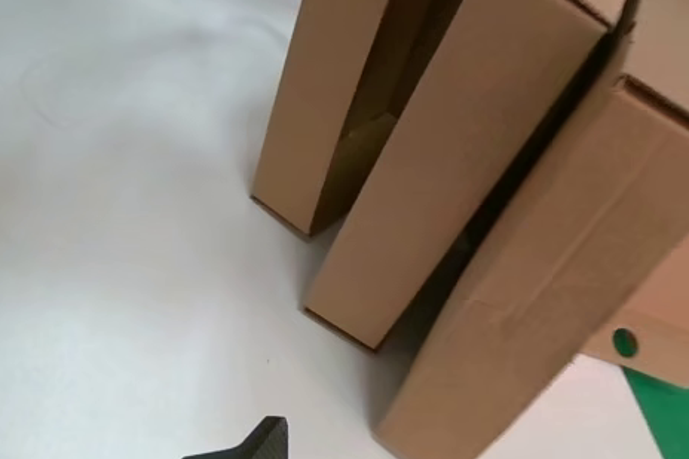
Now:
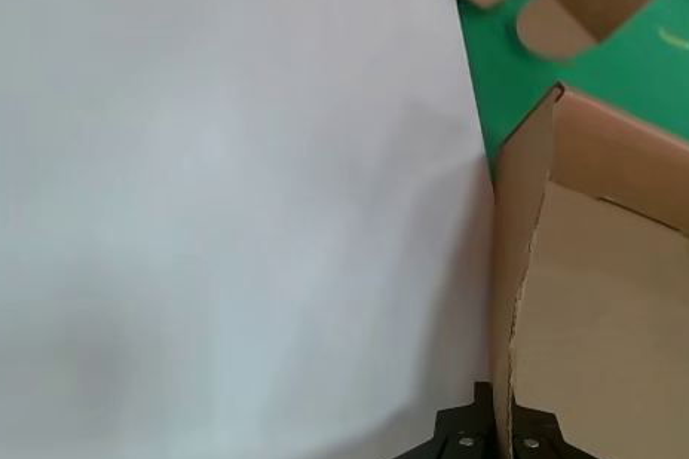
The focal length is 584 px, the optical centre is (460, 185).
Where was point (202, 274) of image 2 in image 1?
out of view
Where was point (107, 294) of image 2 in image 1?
out of view
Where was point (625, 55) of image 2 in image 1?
out of view
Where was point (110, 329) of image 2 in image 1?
out of view
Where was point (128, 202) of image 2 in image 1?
out of view
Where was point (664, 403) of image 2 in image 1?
out of view
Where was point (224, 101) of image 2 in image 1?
[520, 437]
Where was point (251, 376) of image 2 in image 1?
out of view
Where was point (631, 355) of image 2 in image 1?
out of view
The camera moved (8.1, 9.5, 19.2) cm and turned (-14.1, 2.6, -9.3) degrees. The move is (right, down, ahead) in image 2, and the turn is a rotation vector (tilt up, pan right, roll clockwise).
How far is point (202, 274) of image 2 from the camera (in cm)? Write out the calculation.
Same point in image 1: out of view, so can't triangulate
Depth ≈ 16.7 cm
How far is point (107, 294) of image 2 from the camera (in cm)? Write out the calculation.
Same point in image 1: out of view, so can't triangulate
Depth ≈ 15.0 cm
